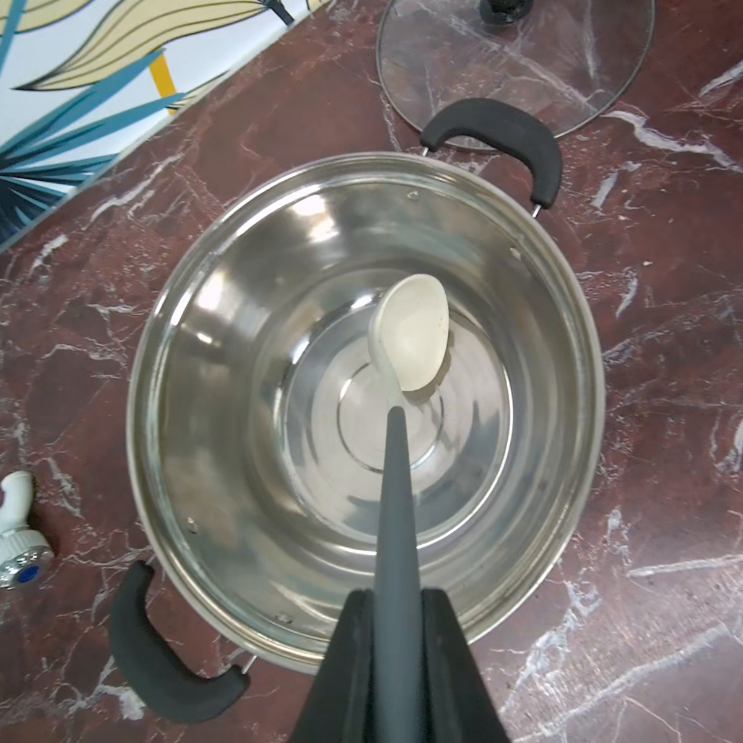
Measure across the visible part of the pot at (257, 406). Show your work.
True span ~ 25.8 cm
Opposite edges: (127, 440), (598, 344)
Apparent span = sqrt((598 - 127)**2 + (440 - 344)**2) = 481 px
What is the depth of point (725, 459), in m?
0.282
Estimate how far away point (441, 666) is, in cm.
7.0
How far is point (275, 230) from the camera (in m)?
0.272
